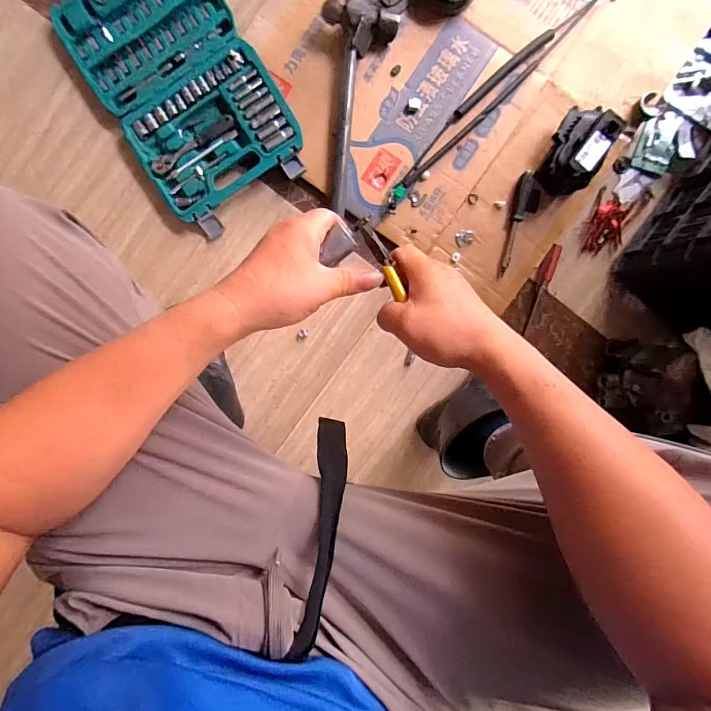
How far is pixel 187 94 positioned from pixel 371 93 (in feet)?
0.993

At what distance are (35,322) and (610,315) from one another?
852mm

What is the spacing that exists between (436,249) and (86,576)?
0.633 meters

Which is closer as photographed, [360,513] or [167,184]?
[360,513]

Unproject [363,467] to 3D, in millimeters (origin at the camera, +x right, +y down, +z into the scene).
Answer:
(9, 207, 728)

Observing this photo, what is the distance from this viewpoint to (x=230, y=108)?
609 mm

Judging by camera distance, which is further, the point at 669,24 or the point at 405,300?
the point at 669,24

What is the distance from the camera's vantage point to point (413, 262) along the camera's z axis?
12.93 inches

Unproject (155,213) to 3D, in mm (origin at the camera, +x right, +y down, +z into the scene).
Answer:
(-349, -245, 642)

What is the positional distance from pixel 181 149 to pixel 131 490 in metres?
0.555

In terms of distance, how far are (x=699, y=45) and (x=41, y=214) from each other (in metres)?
0.983

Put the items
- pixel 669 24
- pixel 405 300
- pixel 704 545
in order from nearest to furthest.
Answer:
pixel 704 545
pixel 405 300
pixel 669 24

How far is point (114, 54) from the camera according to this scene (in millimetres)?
592

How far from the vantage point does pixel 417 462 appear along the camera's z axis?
0.743 m

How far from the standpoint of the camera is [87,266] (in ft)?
0.964

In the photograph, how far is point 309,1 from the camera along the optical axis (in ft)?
2.061

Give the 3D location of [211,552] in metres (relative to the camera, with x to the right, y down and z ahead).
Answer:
(-0.123, 0.167, 0.324)

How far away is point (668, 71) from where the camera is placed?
2.221 feet

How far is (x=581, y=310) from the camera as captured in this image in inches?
29.19

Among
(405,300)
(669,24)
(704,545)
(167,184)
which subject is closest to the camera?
(704,545)

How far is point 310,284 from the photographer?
28.0 centimetres

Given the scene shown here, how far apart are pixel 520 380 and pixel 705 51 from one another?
2.650 feet
